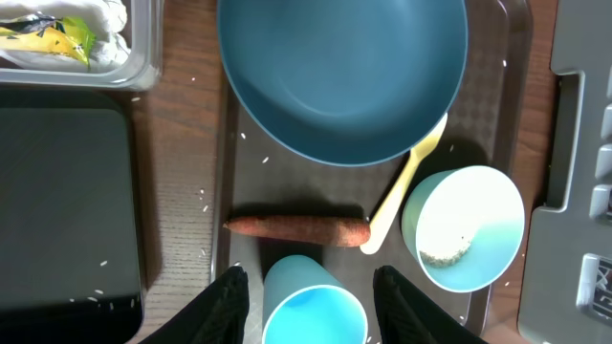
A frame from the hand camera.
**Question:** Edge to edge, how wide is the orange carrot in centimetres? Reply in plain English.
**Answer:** Close to 2.1 cm.

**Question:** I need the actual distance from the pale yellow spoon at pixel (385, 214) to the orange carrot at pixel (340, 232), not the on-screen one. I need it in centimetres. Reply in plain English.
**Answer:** It comes to 5.6 cm.

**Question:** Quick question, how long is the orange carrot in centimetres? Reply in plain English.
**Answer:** Looks like 12.8 cm.

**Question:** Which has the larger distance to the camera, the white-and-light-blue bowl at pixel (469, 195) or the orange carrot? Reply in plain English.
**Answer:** The more distant is the white-and-light-blue bowl.

